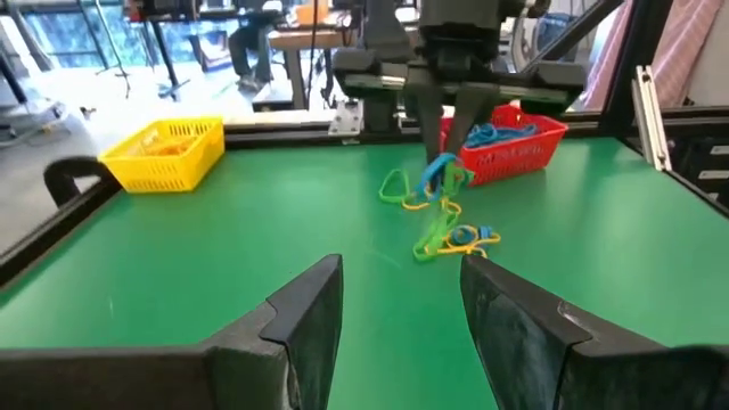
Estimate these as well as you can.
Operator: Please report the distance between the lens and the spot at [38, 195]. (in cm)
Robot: 213.9 centimeters
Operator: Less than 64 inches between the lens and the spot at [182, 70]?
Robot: No
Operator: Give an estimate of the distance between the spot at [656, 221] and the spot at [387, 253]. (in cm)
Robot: 28.5 centimeters
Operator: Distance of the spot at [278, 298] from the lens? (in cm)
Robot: 7.6 centimeters
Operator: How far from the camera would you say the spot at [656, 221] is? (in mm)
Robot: 383 millimeters
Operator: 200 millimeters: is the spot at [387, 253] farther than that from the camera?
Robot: Yes
